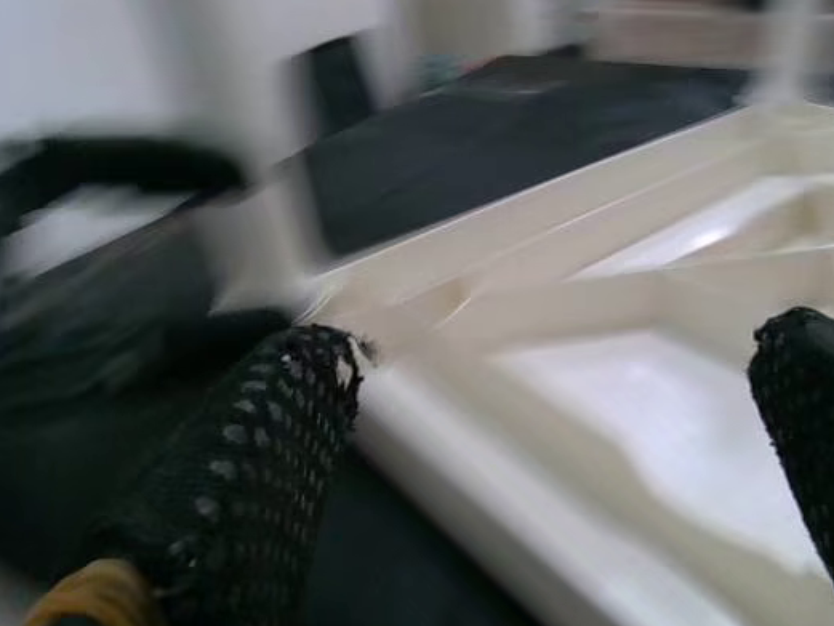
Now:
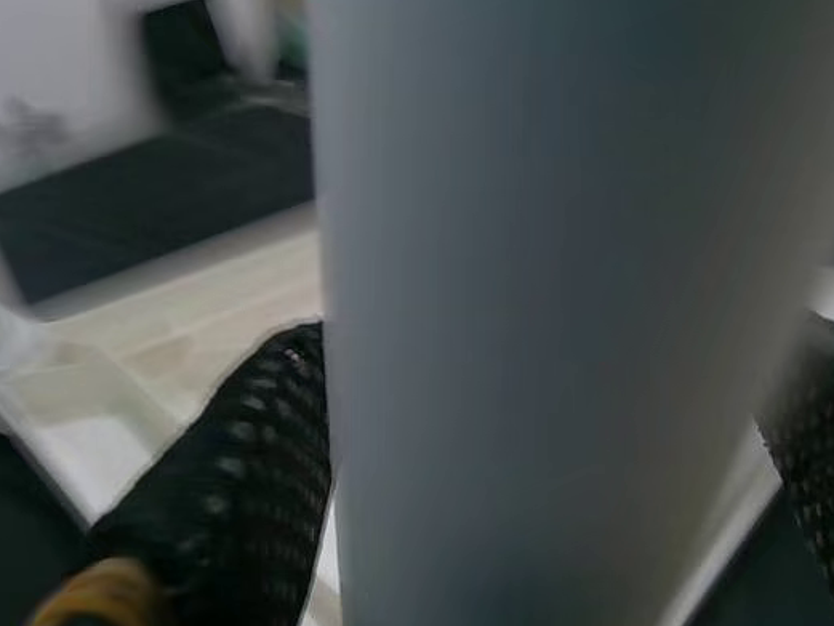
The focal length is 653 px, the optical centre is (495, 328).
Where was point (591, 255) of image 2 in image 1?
out of view
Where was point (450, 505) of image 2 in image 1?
out of view
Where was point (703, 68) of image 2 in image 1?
out of view
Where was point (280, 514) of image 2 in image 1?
on the gripper
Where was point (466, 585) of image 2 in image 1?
out of view
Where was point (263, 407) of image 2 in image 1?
on the gripper
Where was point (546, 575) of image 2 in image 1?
out of view
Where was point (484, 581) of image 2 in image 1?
out of view
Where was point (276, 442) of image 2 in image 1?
on the gripper
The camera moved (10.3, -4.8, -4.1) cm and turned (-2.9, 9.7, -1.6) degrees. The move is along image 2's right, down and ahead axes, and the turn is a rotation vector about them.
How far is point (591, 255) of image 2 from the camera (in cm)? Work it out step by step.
Match in image 1: out of view, so can't triangulate
Depth by eye ~ 5.5 cm
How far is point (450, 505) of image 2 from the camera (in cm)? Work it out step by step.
Match in image 1: out of view, so can't triangulate
Depth by eye ~ 6.1 cm
